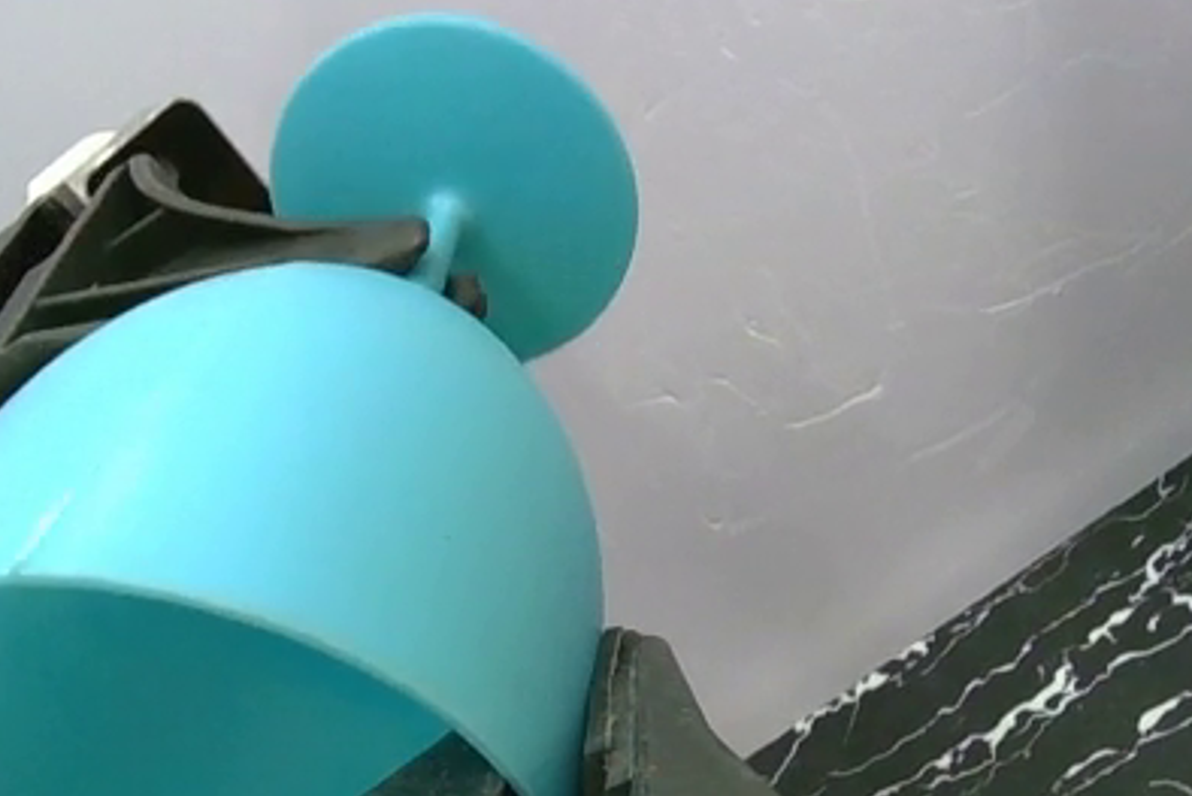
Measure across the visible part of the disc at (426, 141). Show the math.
Physical size ≈ 6.9 cm
Edge pixels: (309, 71), (626, 260)
Apparent size = √((626 - 309)² + (260 - 71)²) = 369 px
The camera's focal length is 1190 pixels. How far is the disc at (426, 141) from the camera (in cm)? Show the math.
Distance from the camera = focal length × physical size / apparent size = 1190 × 6.9 / 369 = 22.3 cm
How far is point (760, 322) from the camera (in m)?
0.646
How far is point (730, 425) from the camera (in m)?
0.666
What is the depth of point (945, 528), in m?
0.722
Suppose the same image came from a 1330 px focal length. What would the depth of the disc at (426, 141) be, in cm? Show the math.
Distance from the camera = focal length × physical size / apparent size = 1330 × 6.9 / 369 = 24.9 cm
